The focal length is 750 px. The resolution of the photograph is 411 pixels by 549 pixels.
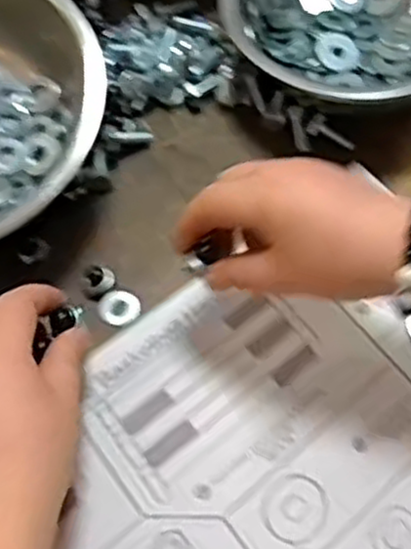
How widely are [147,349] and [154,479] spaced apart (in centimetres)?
6.8

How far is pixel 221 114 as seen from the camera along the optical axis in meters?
0.508

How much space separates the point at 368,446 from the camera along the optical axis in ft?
1.324

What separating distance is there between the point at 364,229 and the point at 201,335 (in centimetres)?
14.3

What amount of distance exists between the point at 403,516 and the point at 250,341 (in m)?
0.118

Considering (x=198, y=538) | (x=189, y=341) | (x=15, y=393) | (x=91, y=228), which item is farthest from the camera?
(x=91, y=228)

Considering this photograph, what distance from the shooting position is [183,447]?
16.20 inches

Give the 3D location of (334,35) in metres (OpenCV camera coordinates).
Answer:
(0.090, -0.169, 0.510)

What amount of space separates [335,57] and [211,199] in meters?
0.209

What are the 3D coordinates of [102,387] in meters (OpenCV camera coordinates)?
(-0.053, 0.057, 0.427)

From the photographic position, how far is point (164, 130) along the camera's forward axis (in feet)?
1.631

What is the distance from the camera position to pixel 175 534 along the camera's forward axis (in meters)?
0.393

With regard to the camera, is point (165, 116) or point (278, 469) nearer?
point (278, 469)

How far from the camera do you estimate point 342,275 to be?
1.076 ft

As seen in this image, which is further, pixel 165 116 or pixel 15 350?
pixel 165 116

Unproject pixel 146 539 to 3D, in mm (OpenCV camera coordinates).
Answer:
(-26, 124, 393)

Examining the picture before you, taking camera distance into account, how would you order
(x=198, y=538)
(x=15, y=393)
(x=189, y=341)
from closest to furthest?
(x=15, y=393) → (x=198, y=538) → (x=189, y=341)

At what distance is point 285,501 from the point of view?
0.397 meters

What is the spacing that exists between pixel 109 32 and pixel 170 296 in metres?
0.199

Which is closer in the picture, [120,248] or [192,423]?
[192,423]

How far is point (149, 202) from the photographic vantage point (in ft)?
1.582

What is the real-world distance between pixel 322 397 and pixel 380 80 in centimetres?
22.0

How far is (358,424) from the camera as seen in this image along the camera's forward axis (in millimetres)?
408
